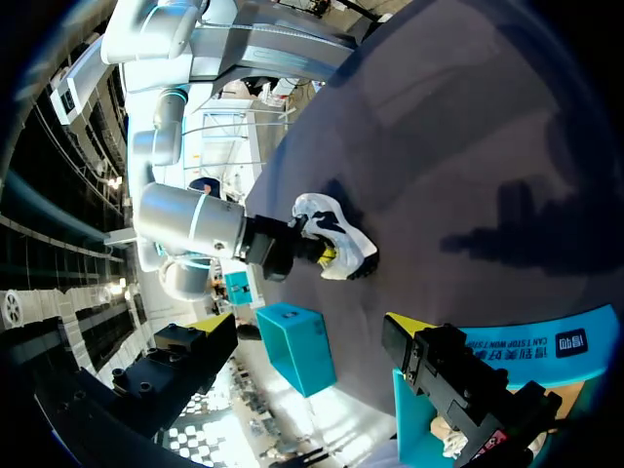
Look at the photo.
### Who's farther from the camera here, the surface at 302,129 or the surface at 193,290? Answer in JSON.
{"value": "surface at 302,129"}

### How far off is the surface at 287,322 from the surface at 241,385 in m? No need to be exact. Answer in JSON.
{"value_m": 8.84}

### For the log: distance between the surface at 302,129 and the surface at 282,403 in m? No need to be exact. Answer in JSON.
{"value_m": 6.44}

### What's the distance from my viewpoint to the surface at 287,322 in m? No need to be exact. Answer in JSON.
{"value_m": 0.64}

